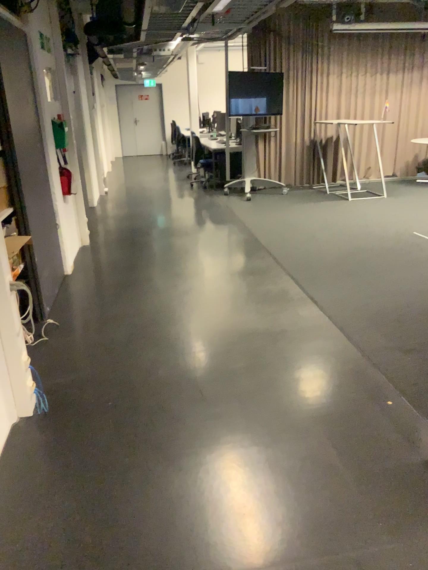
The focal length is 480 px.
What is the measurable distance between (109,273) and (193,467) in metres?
2.68

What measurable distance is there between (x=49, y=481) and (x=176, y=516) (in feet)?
1.92

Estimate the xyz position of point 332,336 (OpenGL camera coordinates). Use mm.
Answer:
(785, -379, -3141)

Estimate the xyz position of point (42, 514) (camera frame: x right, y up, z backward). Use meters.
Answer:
(-0.66, -0.91, -1.84)

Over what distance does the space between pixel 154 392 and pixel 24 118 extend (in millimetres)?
2115

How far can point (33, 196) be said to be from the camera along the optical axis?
348cm

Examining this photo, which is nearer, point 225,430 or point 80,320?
point 225,430

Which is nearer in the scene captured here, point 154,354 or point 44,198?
point 154,354

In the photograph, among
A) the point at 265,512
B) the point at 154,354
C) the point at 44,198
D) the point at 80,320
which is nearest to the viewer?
the point at 265,512

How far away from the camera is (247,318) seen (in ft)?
11.3

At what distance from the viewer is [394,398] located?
2455mm

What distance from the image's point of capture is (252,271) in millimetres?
4355

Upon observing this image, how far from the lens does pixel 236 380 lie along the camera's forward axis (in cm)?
268

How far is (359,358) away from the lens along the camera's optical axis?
2.86 meters

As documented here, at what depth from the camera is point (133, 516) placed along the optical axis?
182 centimetres

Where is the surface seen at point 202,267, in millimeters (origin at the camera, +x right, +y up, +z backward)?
(-97, 109, -4508)

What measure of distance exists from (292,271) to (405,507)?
2.69m

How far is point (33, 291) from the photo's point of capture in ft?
9.43

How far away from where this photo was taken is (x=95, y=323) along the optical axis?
3.44 meters

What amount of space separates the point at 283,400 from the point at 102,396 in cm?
97

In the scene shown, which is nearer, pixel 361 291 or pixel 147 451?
pixel 147 451

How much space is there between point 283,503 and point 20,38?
3292 mm

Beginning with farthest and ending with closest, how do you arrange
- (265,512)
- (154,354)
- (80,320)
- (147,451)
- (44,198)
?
(44,198) > (80,320) > (154,354) > (147,451) > (265,512)
